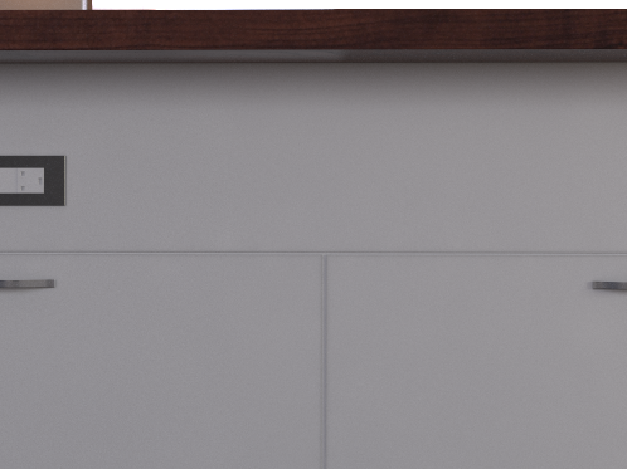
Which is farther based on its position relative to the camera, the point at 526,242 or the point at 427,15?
the point at 526,242

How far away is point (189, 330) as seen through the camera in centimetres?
153

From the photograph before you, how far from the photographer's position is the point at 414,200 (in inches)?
58.0

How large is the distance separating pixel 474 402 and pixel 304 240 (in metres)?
0.31

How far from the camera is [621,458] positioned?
1.43m

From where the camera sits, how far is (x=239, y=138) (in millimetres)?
1512

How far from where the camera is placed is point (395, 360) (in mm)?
1481

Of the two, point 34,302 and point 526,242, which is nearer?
point 526,242

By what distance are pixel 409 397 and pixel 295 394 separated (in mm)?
153

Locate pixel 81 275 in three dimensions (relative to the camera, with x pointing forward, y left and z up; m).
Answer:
(1.55, 0.31, -0.05)

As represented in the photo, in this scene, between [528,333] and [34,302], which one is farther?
[34,302]

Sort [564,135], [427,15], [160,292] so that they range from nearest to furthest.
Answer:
[427,15] → [564,135] → [160,292]

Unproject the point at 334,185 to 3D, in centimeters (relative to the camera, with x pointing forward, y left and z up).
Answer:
(149, -3, 7)

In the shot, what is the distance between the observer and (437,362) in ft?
4.83

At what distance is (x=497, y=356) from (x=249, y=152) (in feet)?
1.40

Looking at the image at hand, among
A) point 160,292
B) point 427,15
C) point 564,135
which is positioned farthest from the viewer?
point 160,292

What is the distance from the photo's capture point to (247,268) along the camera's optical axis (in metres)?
1.51

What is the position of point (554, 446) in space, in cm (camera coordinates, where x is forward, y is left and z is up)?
(145, -32, -28)

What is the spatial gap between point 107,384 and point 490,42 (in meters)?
0.68

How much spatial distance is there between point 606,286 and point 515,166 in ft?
0.65

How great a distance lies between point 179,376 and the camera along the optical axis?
153cm

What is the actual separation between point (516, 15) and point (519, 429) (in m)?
0.54

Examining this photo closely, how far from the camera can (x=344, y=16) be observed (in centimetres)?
137
